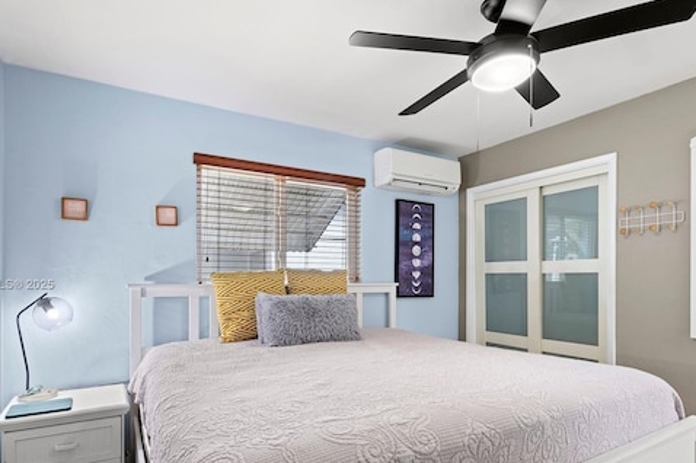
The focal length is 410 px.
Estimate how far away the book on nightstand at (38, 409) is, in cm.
192.8
